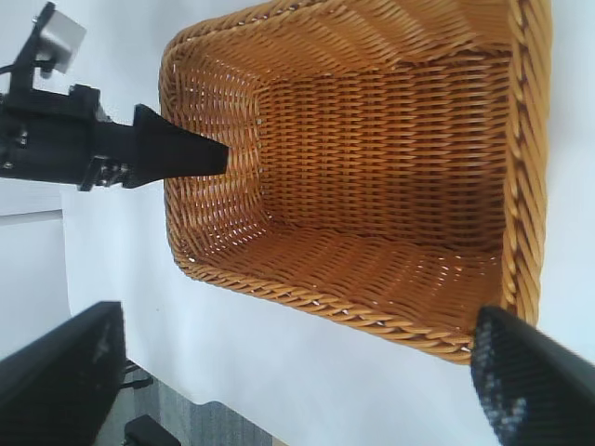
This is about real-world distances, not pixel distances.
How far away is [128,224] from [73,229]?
15.3 cm

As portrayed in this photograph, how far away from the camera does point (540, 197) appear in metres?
0.195

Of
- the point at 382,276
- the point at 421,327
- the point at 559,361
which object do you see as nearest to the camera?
the point at 559,361

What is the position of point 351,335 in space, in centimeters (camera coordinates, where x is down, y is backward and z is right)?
(9.6, -37.3, 4.0)

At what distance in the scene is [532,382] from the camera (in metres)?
0.096

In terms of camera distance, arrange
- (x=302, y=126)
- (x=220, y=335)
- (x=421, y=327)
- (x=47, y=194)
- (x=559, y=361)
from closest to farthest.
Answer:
(x=559, y=361) → (x=421, y=327) → (x=302, y=126) → (x=220, y=335) → (x=47, y=194)

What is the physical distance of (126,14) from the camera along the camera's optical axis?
553mm

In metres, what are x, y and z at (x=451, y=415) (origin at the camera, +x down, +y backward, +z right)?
(0.136, -0.323, 0.101)

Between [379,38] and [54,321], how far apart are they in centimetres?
67.4

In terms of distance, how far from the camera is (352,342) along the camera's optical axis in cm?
37.2

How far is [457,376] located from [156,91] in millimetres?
411

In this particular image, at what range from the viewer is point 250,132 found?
416 millimetres

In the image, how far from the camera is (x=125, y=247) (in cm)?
59.6

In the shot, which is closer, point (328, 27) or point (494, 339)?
point (494, 339)

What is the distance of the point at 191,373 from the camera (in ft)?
1.716

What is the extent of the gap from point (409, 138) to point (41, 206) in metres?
0.596

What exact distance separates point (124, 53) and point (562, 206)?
1.618 feet

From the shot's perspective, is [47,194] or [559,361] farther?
[47,194]

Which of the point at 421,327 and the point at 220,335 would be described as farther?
the point at 220,335

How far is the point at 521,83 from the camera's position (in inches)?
7.50

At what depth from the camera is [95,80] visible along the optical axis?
611mm

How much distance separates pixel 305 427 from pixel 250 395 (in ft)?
0.228

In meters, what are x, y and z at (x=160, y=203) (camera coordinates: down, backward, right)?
(-0.010, -0.538, -0.158)
